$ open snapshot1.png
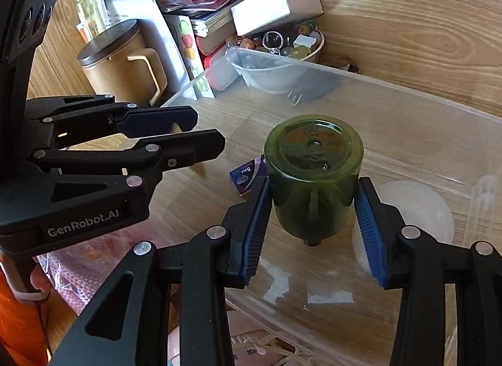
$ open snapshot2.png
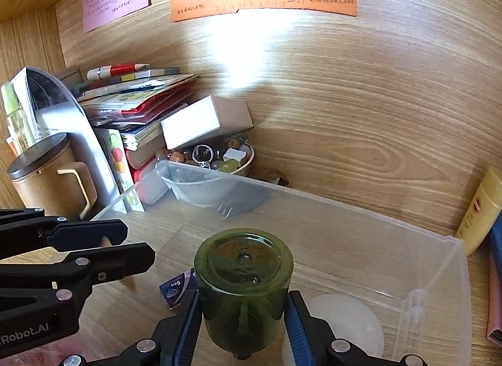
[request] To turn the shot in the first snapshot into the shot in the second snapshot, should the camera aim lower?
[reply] no
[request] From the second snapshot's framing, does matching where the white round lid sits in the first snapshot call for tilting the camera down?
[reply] yes
